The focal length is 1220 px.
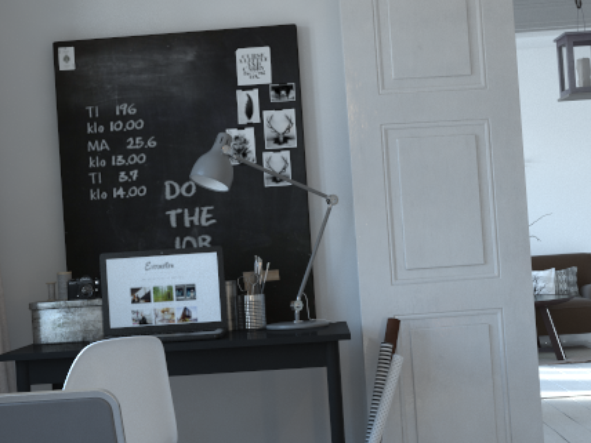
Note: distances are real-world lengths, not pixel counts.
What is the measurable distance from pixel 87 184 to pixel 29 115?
0.37m

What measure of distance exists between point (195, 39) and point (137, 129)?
41cm

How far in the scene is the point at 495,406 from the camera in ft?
15.2

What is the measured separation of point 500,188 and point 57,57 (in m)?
1.78

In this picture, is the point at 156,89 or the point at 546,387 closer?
the point at 156,89

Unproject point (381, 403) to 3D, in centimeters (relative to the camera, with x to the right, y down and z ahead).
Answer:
(30, 64, 432)

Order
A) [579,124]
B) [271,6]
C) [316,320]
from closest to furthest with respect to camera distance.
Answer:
[316,320] < [271,6] < [579,124]

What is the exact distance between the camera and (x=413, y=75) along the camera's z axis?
463cm

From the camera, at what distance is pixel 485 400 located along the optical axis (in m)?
4.62

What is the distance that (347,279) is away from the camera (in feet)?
15.6

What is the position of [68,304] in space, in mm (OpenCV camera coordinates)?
(-820, 299, 4394)

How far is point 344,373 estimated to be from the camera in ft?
15.6

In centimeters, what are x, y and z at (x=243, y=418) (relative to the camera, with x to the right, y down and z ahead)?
(-20, 77, 475)

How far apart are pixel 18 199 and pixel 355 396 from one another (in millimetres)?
1526

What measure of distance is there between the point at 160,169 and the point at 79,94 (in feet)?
1.41

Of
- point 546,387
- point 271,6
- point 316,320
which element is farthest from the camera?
point 546,387

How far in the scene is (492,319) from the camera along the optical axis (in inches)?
183

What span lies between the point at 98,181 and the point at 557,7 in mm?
4035

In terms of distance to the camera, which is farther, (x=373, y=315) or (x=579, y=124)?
(x=579, y=124)

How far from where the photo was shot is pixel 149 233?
471cm

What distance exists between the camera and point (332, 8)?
15.7 ft

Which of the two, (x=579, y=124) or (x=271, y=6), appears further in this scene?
(x=579, y=124)

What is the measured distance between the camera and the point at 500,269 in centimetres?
465
